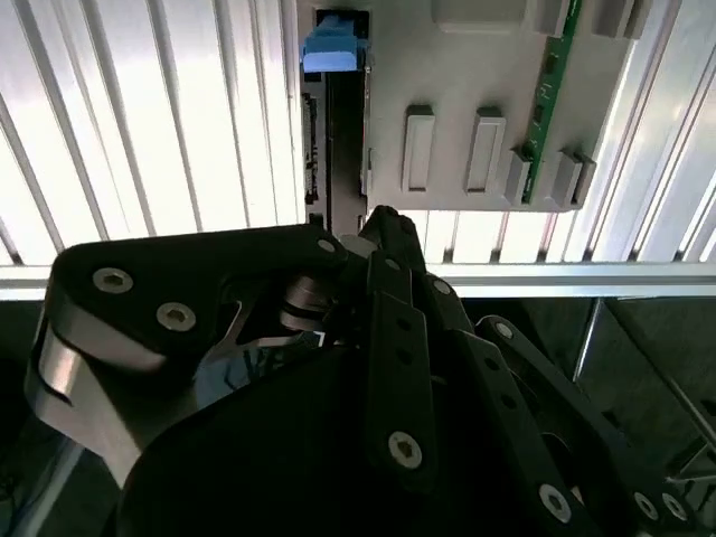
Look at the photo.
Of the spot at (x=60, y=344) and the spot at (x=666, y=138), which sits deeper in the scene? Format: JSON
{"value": "spot at (x=666, y=138)"}
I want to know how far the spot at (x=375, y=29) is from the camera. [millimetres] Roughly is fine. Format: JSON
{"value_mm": 267}
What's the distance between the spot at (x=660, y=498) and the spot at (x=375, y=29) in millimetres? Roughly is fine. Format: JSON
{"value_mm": 267}
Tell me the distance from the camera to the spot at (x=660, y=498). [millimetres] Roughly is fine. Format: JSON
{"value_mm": 83}
